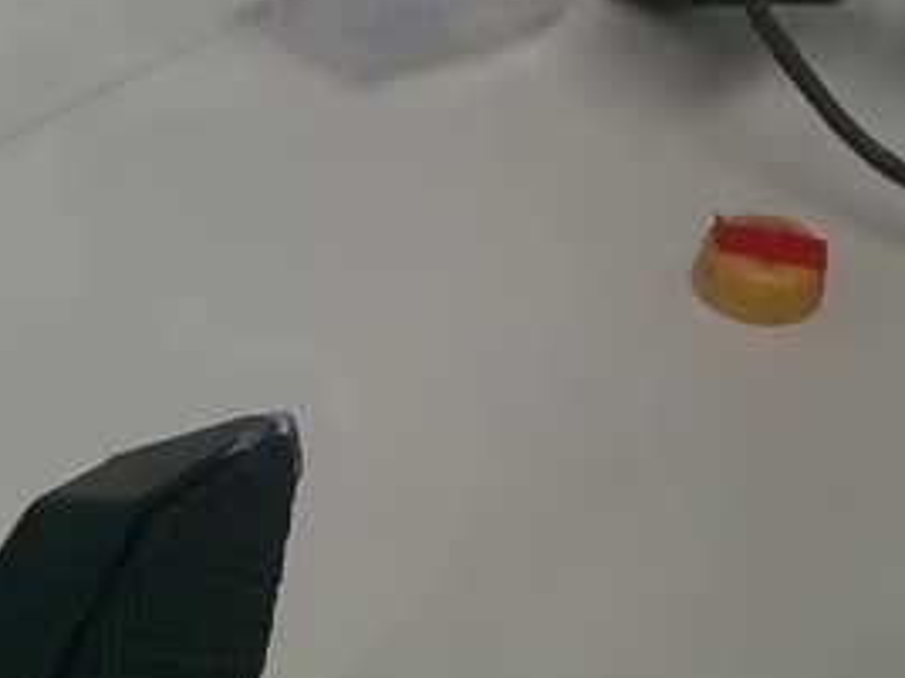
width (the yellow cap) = 3cm
